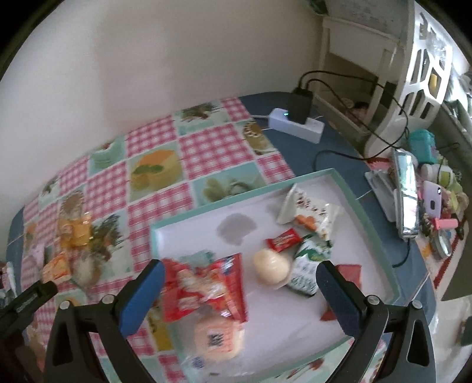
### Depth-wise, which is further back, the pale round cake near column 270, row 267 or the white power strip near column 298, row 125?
white power strip

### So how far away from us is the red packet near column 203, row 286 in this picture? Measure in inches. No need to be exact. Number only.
6

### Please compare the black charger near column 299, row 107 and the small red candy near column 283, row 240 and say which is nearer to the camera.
small red candy

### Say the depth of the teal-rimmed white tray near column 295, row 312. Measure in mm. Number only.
191

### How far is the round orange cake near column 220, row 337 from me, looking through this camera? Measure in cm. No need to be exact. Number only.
14

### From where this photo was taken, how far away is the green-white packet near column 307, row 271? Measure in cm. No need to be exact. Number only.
19

